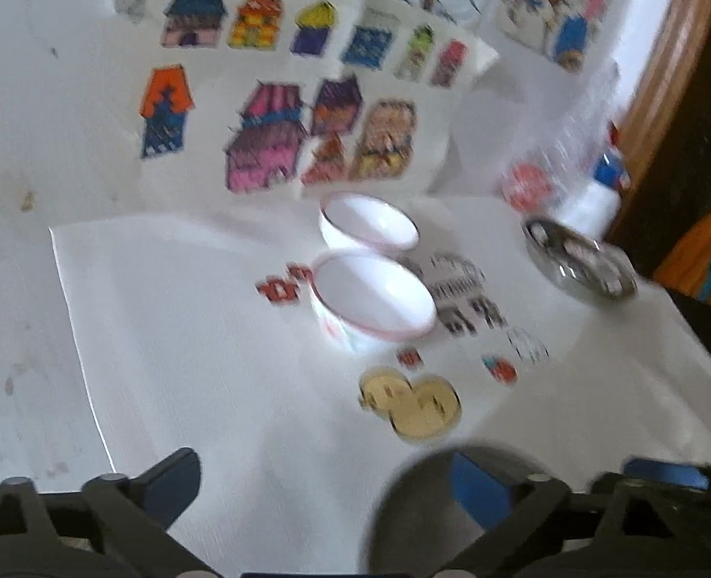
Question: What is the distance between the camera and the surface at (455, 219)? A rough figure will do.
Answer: 54 centimeters

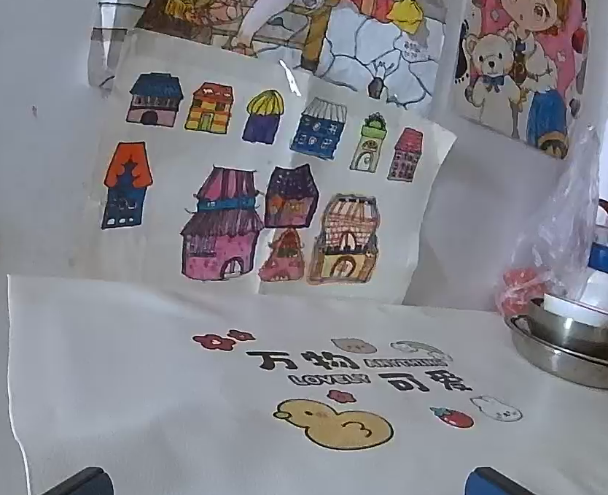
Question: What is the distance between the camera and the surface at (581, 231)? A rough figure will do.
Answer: 64 centimeters

